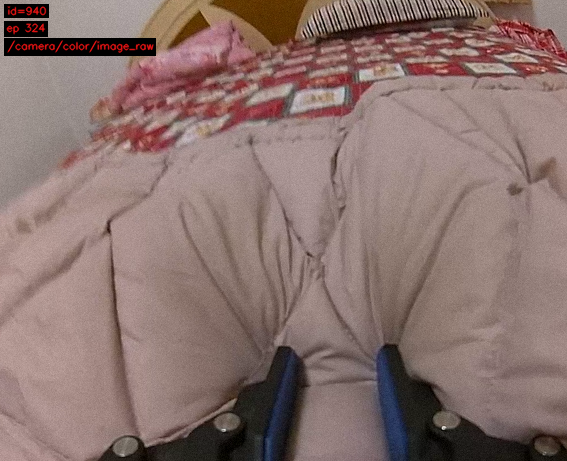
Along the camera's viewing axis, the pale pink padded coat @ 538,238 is 8.0 centimetres out.
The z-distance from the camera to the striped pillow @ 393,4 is 91.8 centimetres.
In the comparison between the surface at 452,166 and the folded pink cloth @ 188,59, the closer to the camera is the surface at 452,166.
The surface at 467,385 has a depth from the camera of 7.7 centimetres.
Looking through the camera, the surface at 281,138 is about 19.6 centimetres away.
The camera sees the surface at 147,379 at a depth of 10.3 centimetres.
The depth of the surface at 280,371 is 9.7 centimetres.
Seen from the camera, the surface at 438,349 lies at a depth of 8.8 centimetres.
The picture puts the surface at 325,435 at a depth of 7.9 centimetres.
